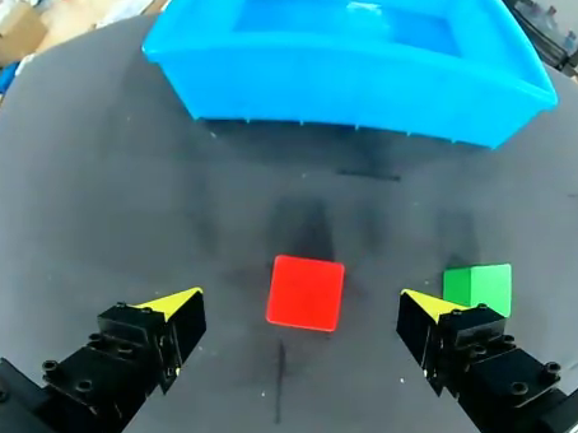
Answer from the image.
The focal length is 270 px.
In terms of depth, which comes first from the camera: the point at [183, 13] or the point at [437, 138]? point at [183, 13]
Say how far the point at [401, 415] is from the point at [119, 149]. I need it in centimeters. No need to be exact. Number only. 26
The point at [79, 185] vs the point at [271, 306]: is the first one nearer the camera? nope
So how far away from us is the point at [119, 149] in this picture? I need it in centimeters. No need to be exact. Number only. 16
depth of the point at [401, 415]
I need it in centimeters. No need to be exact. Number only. 12
